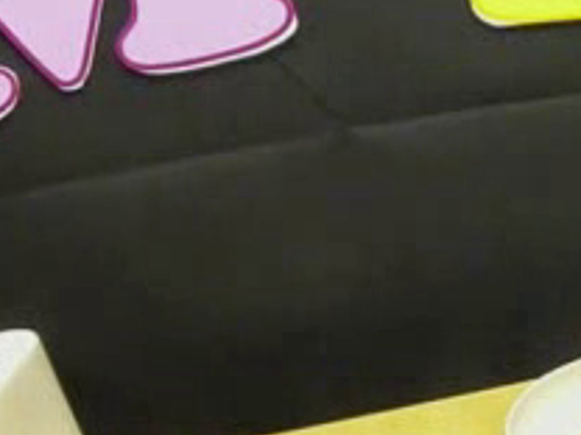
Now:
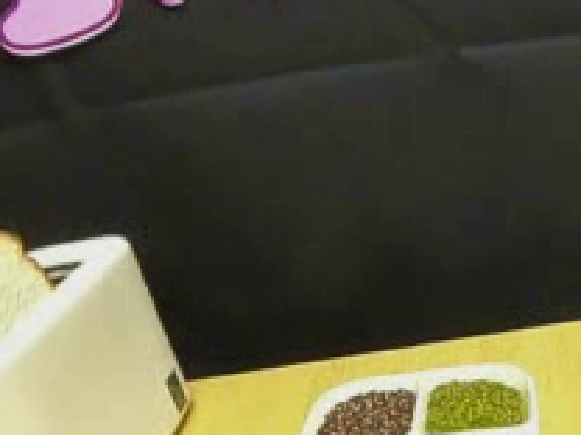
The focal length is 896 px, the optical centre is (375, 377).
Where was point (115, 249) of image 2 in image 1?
[25, 343]
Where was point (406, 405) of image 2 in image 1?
out of view
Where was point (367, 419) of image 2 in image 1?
out of view
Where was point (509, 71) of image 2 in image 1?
[398, 148]
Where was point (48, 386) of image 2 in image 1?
out of view
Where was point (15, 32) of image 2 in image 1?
out of view
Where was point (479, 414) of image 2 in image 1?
out of view
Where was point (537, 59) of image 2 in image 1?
[425, 136]
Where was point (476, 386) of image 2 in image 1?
out of view
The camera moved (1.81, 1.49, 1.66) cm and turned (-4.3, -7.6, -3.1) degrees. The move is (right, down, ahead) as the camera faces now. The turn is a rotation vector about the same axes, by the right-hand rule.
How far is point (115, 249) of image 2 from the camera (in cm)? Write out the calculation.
In image 1: (25, 343)
Lens distortion: too large to triangulate
Depth ≈ 61.2 cm
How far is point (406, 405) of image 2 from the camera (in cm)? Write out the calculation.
In image 1: out of view, so can't triangulate
Depth ≈ 61.1 cm
